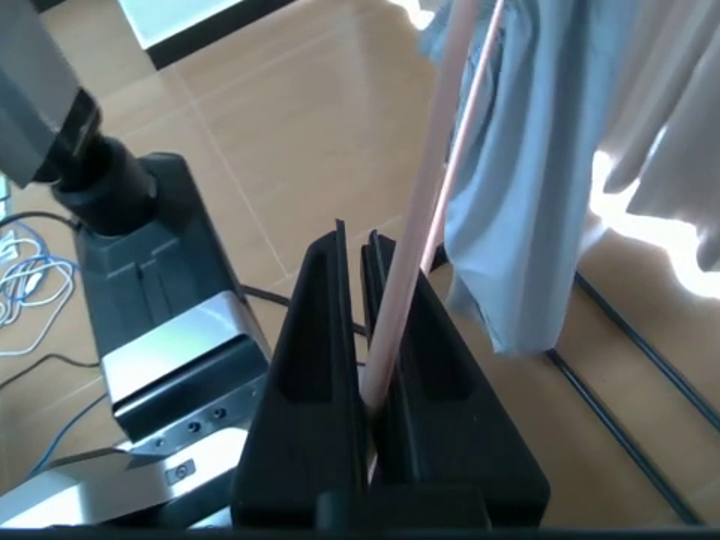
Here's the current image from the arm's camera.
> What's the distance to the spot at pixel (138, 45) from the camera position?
The spot at pixel (138, 45) sits 1.908 m from the camera.
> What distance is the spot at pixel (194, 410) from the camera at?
The estimated depth of the spot at pixel (194, 410) from the camera is 0.429 m.
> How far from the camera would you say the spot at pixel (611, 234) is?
The spot at pixel (611, 234) is at a depth of 1.152 m.
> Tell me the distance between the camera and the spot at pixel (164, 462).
Along the camera's viewing axis, the spot at pixel (164, 462) is 0.393 m out.
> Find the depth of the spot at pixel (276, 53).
Relative to the camera, the spot at pixel (276, 53) sits at a depth of 1.707 m.
